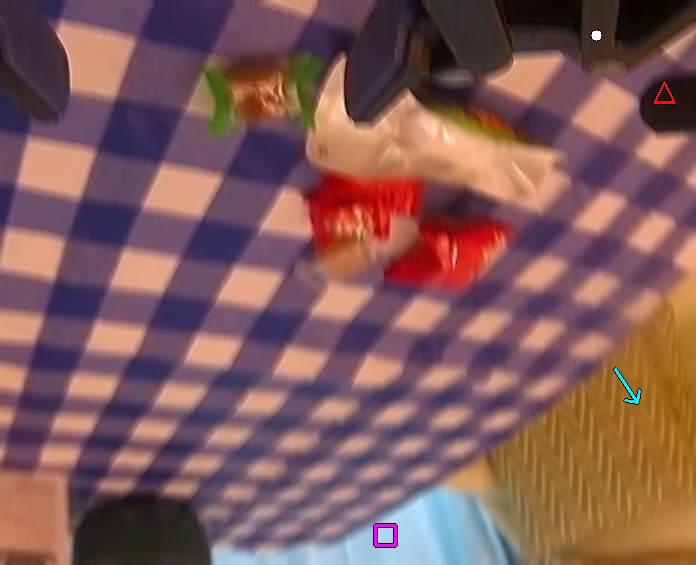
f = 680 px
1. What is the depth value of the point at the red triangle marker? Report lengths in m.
0.205
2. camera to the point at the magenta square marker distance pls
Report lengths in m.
1.256
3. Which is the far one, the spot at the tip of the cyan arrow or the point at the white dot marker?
spot at the tip of the cyan arrow
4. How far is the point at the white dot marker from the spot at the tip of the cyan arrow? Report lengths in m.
1.199
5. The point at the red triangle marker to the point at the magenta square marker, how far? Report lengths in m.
1.180
